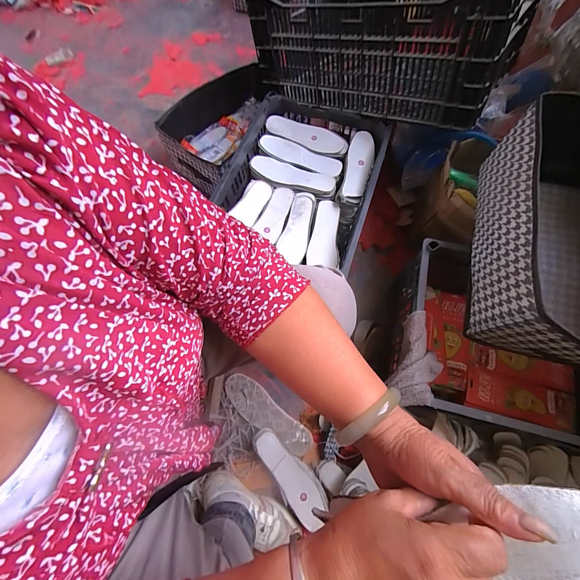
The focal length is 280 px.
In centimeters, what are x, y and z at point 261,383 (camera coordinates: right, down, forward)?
(-7.7, 25.5, 78.0)

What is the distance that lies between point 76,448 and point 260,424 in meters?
0.603

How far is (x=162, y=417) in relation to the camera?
0.263 meters

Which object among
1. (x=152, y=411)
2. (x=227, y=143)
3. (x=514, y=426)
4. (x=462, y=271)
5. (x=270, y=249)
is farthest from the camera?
(x=227, y=143)

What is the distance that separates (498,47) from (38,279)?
0.739 meters

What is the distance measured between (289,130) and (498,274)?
2.085 feet

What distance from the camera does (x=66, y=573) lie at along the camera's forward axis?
18.8cm

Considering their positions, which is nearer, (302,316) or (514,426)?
(302,316)

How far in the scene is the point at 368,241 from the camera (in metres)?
0.898

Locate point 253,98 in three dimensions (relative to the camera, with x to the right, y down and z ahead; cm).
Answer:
(-13.5, -72.1, 106.0)

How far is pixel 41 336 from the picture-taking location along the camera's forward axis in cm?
15.9

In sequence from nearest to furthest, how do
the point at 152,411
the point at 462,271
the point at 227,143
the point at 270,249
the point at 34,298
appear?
the point at 34,298 < the point at 152,411 < the point at 270,249 < the point at 462,271 < the point at 227,143

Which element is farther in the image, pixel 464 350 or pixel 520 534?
pixel 464 350

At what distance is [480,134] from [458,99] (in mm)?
158

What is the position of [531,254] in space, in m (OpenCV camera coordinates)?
(0.349, -0.051, 0.392)

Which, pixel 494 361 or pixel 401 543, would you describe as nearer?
pixel 401 543

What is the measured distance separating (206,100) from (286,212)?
0.634 metres

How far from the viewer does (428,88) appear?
59.8 cm

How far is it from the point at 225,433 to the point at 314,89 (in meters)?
0.953

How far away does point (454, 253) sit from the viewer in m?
0.610

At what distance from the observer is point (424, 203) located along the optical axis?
0.870 m

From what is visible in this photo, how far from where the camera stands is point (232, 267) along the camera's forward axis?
0.265 meters

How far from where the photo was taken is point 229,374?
77.6cm
